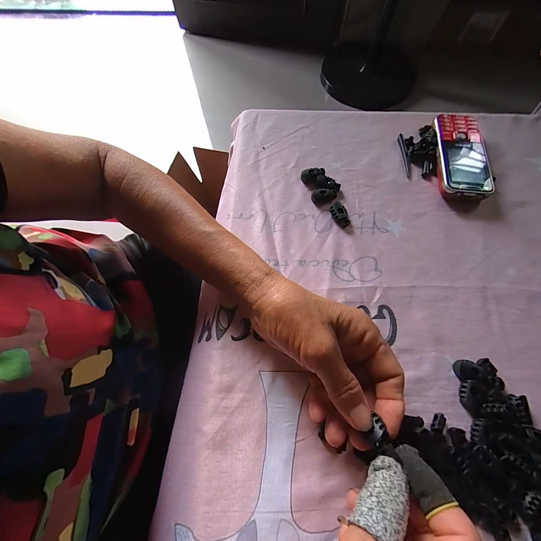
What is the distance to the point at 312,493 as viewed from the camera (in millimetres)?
194

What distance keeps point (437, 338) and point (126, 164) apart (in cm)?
33.6

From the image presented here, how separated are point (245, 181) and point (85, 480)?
0.301 m

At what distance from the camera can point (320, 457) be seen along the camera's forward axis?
204 mm

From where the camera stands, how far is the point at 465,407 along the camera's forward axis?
0.703 ft

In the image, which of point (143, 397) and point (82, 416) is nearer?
point (82, 416)

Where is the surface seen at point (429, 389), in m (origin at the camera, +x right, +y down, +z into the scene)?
(0.140, 0.104, 0.221)

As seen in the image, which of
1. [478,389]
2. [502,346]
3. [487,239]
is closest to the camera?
[478,389]

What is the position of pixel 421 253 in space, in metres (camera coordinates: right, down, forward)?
(0.161, -0.018, 0.268)

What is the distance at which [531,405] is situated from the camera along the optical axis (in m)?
0.216

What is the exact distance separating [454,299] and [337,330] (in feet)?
0.497

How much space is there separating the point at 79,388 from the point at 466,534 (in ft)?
0.773

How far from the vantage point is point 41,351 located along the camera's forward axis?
156 mm

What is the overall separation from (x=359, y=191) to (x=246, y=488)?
0.310 meters

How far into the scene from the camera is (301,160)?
0.316 meters

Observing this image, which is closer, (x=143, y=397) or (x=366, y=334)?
(x=366, y=334)

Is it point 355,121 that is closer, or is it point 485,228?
point 485,228

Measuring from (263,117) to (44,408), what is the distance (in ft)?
1.207

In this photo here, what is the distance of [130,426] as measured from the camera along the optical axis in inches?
8.69

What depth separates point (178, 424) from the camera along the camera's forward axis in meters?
0.236

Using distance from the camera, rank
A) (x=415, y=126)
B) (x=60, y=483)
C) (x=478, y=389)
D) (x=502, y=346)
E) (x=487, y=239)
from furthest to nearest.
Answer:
(x=415, y=126) > (x=487, y=239) > (x=502, y=346) > (x=478, y=389) > (x=60, y=483)

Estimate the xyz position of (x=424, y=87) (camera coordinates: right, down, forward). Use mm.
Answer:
(680, -809, 1111)

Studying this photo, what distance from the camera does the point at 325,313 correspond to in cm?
18.0
